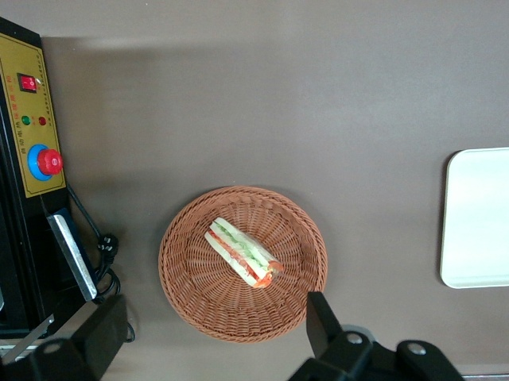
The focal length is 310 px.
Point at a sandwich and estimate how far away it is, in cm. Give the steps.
Pixel: (241, 253)
Endpoints: (229, 265), (253, 240)
Span in pixels = √((253 − 229)² + (265 − 240)²) = 35 px
True span ≈ 5.5 cm
Distance = focal length × true span / span in pixels = 310 × 5.5 / 35 = 48.7 cm
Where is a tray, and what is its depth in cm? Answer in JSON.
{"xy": [478, 218], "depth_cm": 56.6}
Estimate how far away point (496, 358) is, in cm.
62.5
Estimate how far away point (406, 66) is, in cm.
51.7
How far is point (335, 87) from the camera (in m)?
0.525
